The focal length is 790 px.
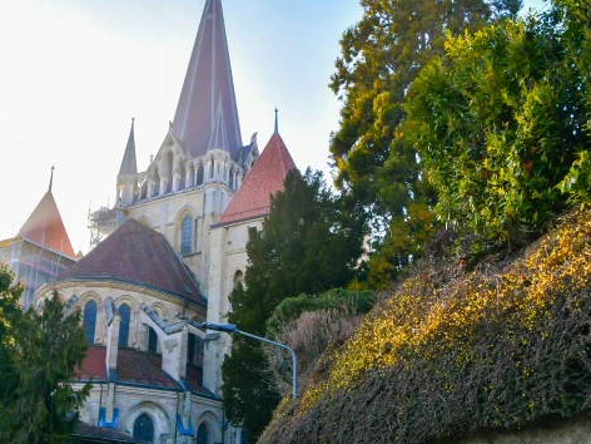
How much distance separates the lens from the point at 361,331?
12.2 m

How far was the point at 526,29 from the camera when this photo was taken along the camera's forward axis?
10.2 metres

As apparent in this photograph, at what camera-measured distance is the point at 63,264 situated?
65962 millimetres

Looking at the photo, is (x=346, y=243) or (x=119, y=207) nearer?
(x=346, y=243)

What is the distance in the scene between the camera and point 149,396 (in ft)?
121

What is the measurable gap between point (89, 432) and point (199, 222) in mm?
23087

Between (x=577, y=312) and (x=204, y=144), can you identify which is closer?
(x=577, y=312)

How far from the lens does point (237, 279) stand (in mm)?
42130

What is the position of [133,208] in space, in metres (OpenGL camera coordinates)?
(-11.61, 0.94, -56.07)

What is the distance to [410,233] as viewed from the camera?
21.4 meters

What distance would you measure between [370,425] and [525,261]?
2.75 meters

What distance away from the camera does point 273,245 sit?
29841 mm

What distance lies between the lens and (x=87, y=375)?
35.9m

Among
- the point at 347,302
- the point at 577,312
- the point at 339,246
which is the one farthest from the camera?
the point at 339,246

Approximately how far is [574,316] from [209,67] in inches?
2194

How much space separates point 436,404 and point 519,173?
275 cm

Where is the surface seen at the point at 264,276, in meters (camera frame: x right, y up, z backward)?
(-1.14, -2.01, -29.24)

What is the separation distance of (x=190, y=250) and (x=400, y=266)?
30456 mm

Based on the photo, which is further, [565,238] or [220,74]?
[220,74]

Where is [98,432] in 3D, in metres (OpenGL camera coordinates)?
(-7.63, -8.10, -30.38)

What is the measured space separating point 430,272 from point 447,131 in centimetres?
203

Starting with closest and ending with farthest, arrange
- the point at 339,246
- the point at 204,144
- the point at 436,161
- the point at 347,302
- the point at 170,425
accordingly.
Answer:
1. the point at 436,161
2. the point at 347,302
3. the point at 339,246
4. the point at 170,425
5. the point at 204,144

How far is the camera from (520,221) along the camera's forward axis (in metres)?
9.30
